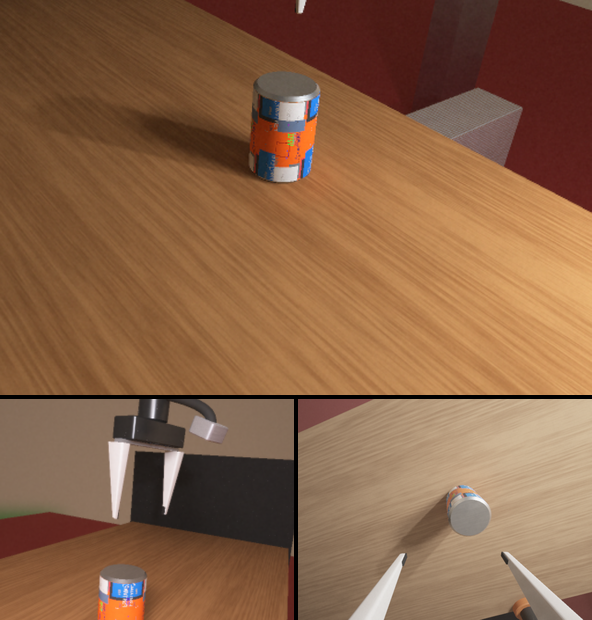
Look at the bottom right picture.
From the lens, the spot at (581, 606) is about 184.5 centimetres away.
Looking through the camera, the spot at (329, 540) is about 36.1 centimetres away.
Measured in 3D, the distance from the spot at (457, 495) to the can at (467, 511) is 3.9 centimetres.
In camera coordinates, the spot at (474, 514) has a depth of 22.4 centimetres.
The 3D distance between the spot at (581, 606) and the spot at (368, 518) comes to 285.8 centimetres.
